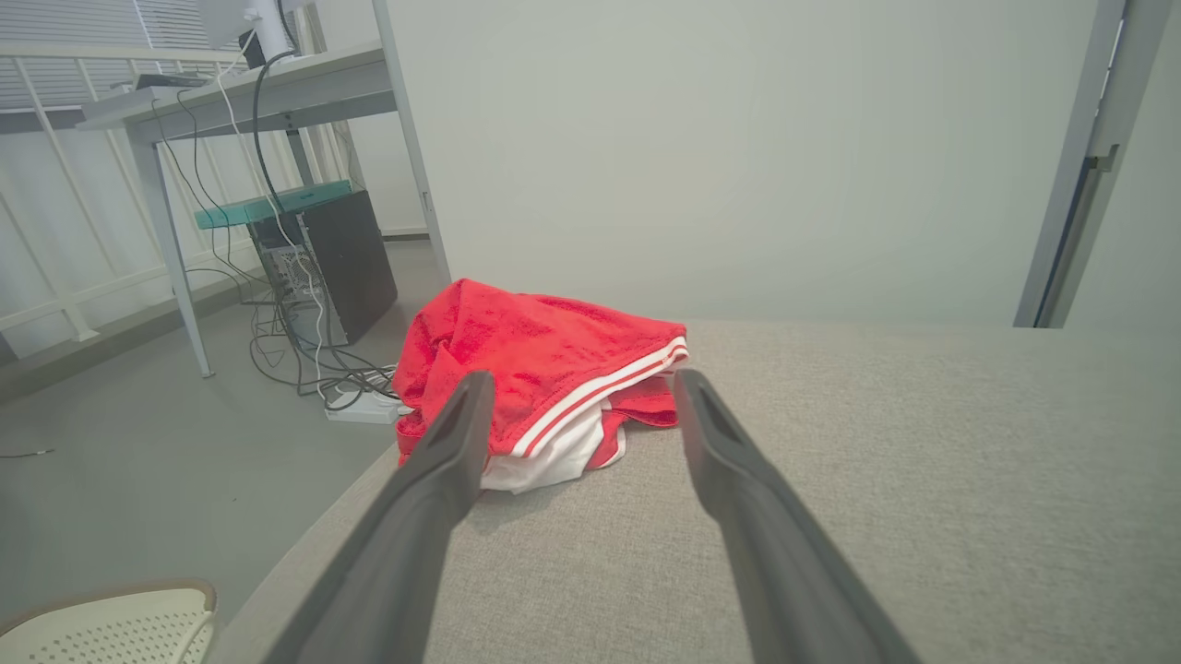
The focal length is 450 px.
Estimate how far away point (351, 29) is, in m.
2.001
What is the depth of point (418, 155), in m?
0.764
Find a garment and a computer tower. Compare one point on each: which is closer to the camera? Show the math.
Garment: pixel (576, 356), depth ≈ 30.2 cm
Computer tower: pixel (334, 233), depth ≈ 135.1 cm
Compare the depths: 30.2 < 135.1
Closer to the camera: garment
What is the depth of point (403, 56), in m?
0.696
